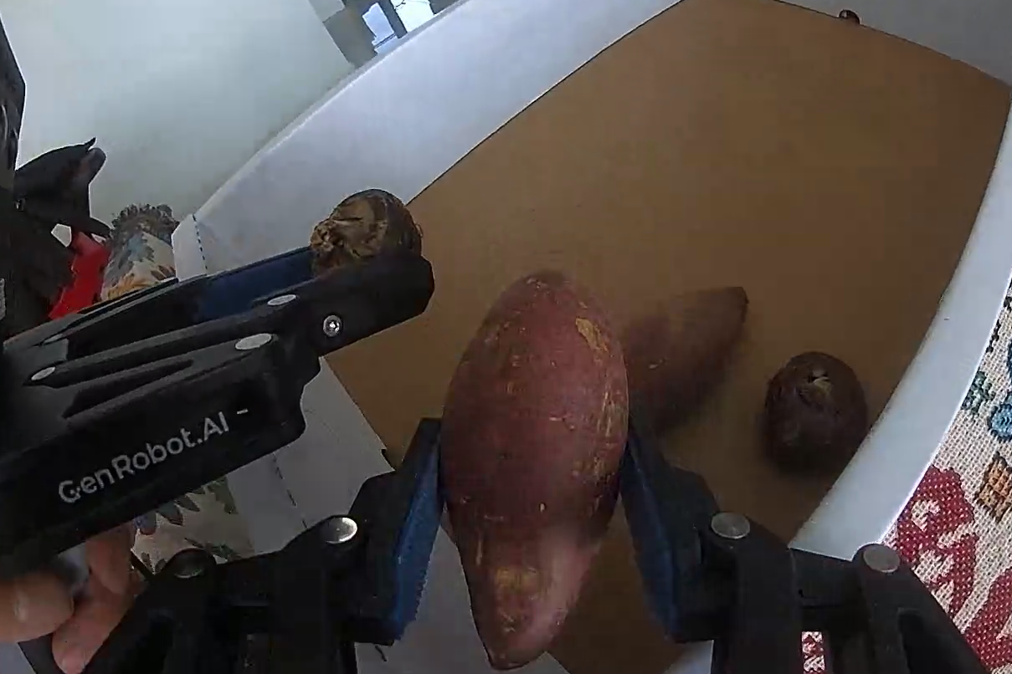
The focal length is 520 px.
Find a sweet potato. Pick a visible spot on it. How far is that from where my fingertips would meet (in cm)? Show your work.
Where the fingertips would meet: pixel (534, 441), depth ~ 12.9 cm
Sweet potato: pixel (538, 395), depth ~ 9.6 cm
Forward = object depth - fingertip depth = 9.6 - 12.9 = -3.3 cm
Right of the fingertips ~ 0.1 cm
Down from the fingertips ~ -1.9 cm
Distance = sqrt(forward**2 + right**2 + down**2) = sqrt((-3.3)**2 + 0.1**2 + (-1.9)**2) = 3.8 cm
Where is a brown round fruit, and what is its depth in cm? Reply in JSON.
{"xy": [813, 402], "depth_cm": 15.4}
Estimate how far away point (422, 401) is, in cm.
23.8
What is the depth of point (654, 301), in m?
0.23
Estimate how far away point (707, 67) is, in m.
0.31
